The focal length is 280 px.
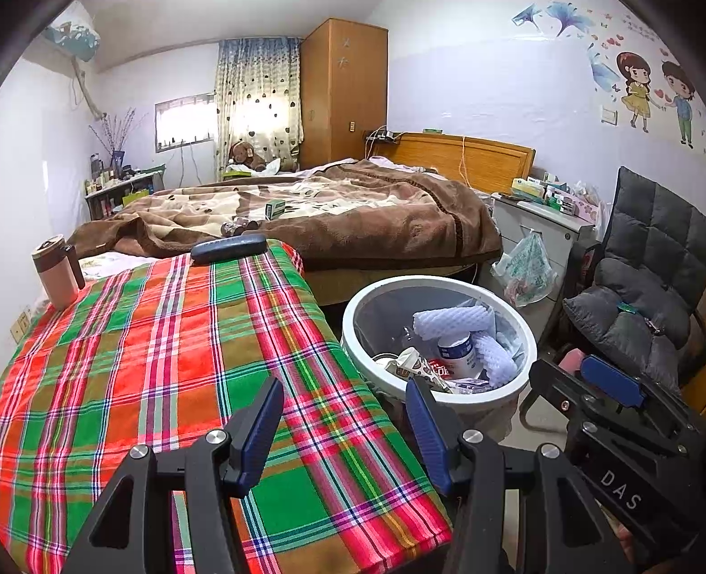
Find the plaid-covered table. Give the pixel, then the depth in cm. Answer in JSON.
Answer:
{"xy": [170, 355], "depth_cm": 24.7}

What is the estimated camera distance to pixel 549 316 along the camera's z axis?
856mm

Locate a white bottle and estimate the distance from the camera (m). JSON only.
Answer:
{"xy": [458, 355], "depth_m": 0.340}

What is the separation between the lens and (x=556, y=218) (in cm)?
76.5

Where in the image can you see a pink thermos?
(58, 274)

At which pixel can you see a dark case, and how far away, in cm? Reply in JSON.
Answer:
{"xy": [229, 247], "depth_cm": 46.5}

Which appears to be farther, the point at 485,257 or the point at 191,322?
the point at 485,257

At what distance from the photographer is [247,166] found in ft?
7.718

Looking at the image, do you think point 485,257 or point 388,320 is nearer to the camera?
point 388,320

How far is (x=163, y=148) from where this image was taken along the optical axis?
1.980 metres

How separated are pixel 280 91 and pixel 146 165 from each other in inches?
58.99

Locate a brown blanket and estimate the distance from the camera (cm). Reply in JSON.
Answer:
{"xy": [350, 211], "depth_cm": 87.3}

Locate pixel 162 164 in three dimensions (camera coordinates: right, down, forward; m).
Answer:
(-1.831, -1.242, 2.036)

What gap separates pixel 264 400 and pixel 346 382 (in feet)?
0.497

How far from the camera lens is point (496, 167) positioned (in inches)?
49.05

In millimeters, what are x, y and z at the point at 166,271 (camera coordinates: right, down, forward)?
(-344, -37, 430)

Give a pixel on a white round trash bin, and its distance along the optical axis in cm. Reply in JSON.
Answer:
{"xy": [526, 346], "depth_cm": 28.0}

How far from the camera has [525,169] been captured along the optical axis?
110.5 cm

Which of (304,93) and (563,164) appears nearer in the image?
(563,164)

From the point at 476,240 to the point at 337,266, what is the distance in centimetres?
56.9

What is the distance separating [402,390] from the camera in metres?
0.225

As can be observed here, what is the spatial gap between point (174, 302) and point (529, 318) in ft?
3.740

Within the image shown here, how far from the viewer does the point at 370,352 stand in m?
0.372
